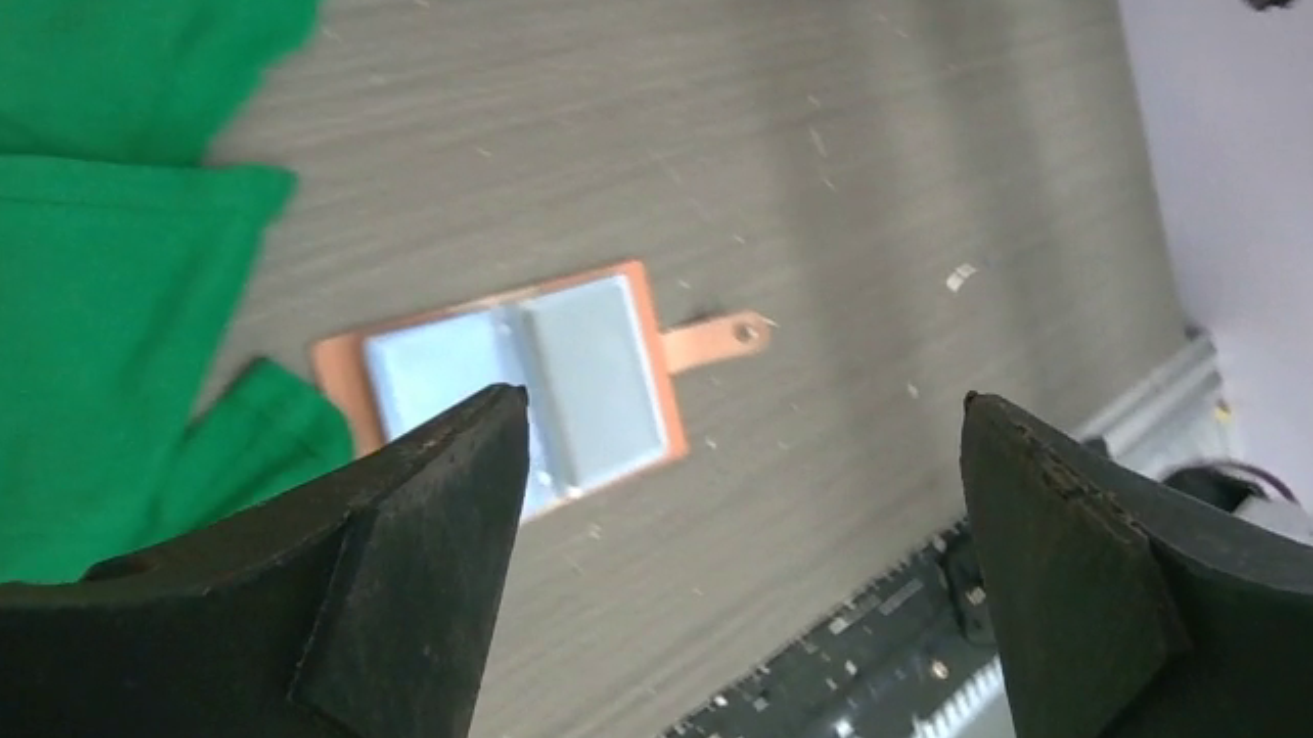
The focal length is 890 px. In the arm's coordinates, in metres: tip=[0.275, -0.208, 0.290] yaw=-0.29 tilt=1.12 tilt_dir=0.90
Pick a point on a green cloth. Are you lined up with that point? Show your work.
Green cloth: pixel (72, 240)
Spot straight below the gripper: (348, 402)
Gap right in the picture ≈ -0.095 m
Gap up in the picture ≈ 0.052 m
Picture right, in the arm's axes = (cos(yaw), sin(yaw)) = (cos(-0.29), sin(-0.29)) = (0.958, -0.286)
Picture up, in the arm's axes = (-sin(yaw), cos(yaw)) = (0.286, 0.958)
Move = gap right × picture right + gap up × picture up = -0.095 × (0.958, -0.286) + 0.052 × (0.286, 0.958) = (-0.076, 0.077) m
Goal = tip + move = (0.275, -0.208) + (-0.076, 0.077) = (0.199, -0.131) m
Length of the move = √((-0.076)² + 0.077²) = 0.108 m
Lined up (within 0.02 m)? 0.108 ≥ 0.02, so no
